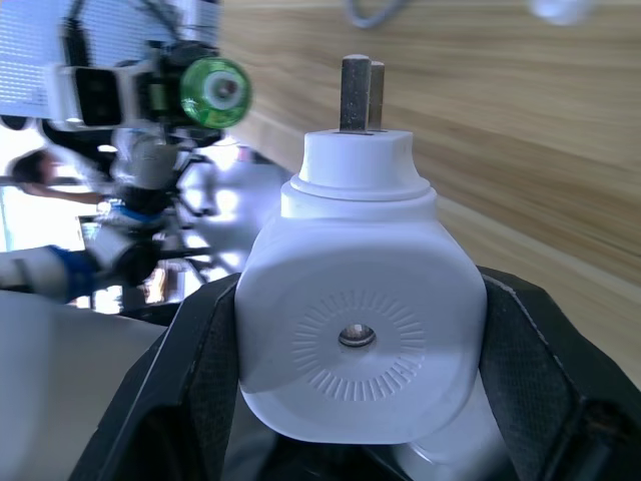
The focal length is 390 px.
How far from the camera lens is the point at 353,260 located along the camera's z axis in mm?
78

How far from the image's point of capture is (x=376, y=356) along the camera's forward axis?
90 mm

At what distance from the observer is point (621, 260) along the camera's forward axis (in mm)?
215

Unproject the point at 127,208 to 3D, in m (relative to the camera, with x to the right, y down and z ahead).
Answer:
(-0.199, -0.035, 0.405)

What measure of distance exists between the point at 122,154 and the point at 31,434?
0.249 m

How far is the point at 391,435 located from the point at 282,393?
28mm

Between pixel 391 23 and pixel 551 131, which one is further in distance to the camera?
pixel 391 23

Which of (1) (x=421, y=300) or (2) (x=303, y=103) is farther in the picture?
(2) (x=303, y=103)

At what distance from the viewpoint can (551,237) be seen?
24.8cm

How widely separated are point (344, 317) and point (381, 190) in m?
0.028

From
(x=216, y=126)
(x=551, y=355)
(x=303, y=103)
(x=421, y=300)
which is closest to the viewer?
(x=551, y=355)

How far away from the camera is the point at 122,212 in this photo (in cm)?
40.5

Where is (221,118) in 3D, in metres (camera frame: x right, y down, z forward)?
(-0.074, -0.095, 0.297)

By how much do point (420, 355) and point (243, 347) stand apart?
0.040 m

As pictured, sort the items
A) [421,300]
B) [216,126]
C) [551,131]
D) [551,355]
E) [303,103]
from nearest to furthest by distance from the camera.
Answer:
[551,355]
[421,300]
[551,131]
[216,126]
[303,103]

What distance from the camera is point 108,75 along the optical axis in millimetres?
281

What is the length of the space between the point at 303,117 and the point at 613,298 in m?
0.360

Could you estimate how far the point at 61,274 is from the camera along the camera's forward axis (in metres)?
0.379

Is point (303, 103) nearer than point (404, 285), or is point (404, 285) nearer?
point (404, 285)

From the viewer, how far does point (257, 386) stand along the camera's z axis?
89mm

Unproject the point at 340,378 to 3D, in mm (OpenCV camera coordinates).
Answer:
(5, 32, 91)

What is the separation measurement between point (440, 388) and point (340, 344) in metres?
0.025

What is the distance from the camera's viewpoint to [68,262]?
38.7 centimetres
